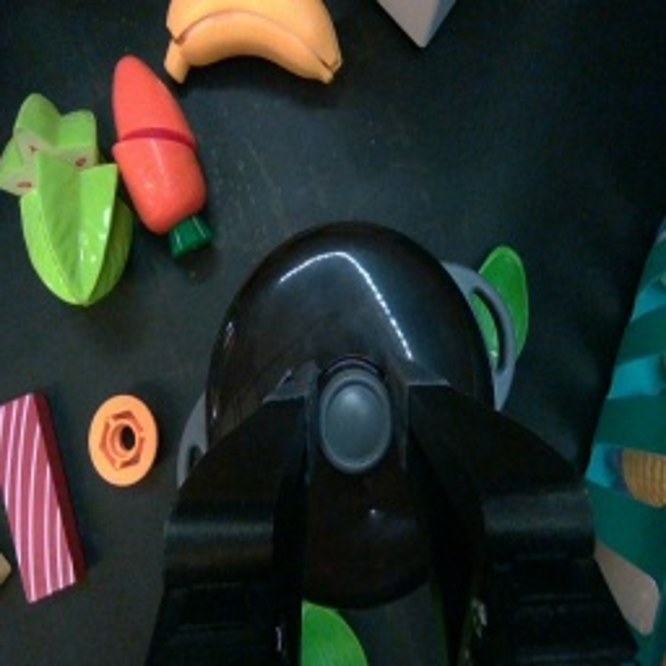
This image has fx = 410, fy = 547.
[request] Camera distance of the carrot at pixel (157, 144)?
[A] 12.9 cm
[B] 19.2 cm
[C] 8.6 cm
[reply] B
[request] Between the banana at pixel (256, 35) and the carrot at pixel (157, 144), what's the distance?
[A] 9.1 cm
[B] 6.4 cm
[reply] B
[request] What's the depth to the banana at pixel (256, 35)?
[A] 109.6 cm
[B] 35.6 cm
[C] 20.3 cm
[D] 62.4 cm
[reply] C
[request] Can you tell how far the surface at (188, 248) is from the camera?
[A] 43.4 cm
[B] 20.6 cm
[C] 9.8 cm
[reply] B
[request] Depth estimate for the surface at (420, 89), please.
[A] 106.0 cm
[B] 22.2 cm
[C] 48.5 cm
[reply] B
